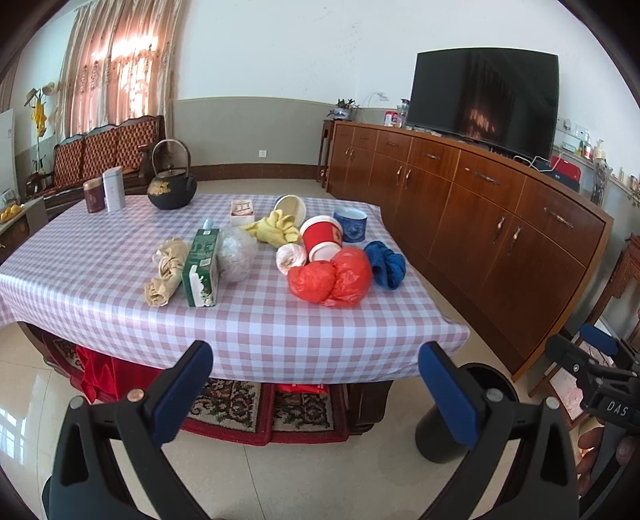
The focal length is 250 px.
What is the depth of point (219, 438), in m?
0.44
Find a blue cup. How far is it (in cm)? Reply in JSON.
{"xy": [352, 219], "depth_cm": 47.4}
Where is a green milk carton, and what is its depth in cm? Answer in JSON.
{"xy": [201, 275], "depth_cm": 27.4}
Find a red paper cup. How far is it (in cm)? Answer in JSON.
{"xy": [321, 232], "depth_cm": 39.7}
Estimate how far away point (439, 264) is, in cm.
116.9
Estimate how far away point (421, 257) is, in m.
1.30
